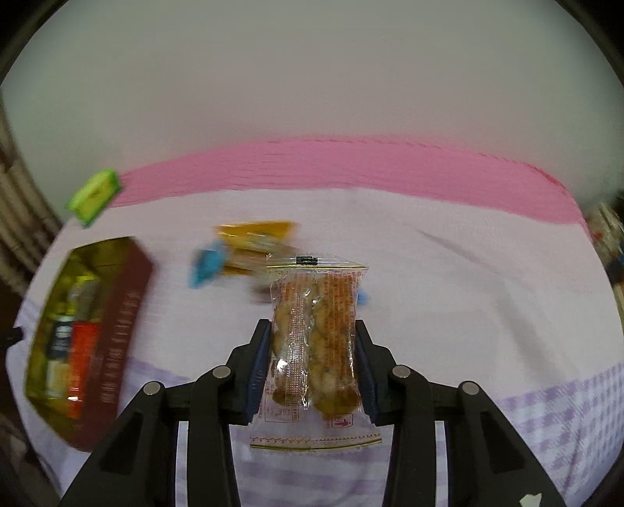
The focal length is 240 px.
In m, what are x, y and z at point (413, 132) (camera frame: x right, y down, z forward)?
(0.174, -0.223, 0.335)

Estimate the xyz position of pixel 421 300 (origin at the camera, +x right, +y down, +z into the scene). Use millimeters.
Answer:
(95, 30, 190)

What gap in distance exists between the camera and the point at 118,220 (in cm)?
32.3

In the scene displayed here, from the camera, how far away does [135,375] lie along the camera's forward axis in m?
0.16

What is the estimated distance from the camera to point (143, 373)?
16.6cm

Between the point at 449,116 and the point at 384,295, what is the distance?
33.5 cm

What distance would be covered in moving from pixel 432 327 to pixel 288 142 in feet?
1.18

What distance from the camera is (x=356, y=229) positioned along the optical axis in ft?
0.81

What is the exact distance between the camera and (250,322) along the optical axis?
19.4 centimetres

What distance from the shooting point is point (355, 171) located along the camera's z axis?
12.29 inches

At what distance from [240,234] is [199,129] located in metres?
0.33

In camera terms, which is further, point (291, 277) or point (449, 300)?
point (449, 300)

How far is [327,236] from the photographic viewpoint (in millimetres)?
243

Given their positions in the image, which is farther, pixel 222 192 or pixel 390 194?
pixel 222 192

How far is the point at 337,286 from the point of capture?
0.396 feet

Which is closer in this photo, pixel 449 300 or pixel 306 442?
pixel 306 442

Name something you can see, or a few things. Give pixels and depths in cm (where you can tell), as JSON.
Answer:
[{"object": "tablecloth", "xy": [449, 281], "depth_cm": 19.8}, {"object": "clear snack packet", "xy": [314, 343]}, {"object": "open tin", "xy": [125, 312], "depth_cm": 18.1}]

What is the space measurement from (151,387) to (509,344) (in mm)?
249
